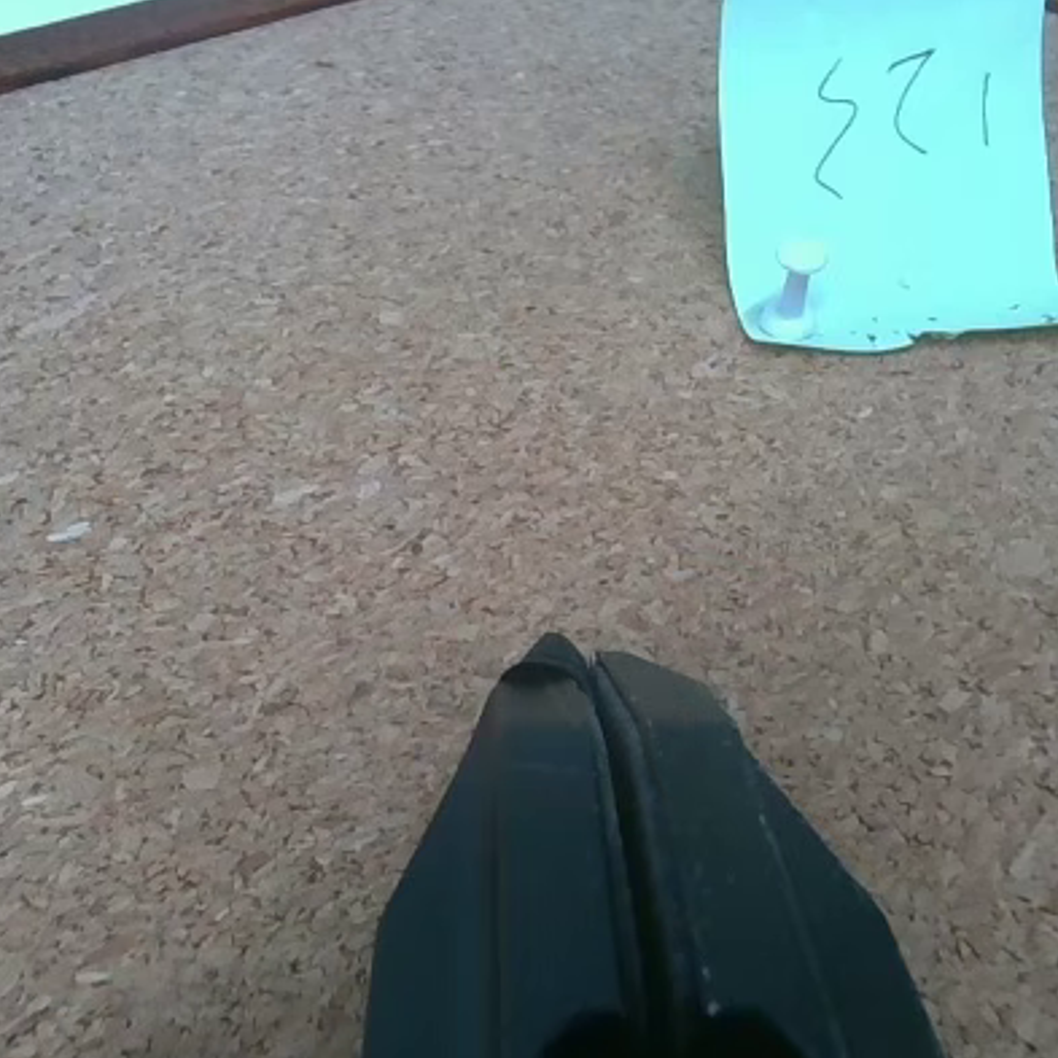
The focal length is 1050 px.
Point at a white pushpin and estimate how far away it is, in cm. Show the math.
Pixel: (803, 262)
Edge pixels: (782, 339), (804, 242)
Span in the image = sqrt((804 - 782)^2 + (339 - 242)^2) = 99 px
True span: about 1.4 cm
Depth = focal length * true span / span in the image = 1050 * 1.4 / 99 = 14.8 cm
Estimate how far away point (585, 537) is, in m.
0.119
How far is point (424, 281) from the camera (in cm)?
14.9
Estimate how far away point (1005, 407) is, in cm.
13.7
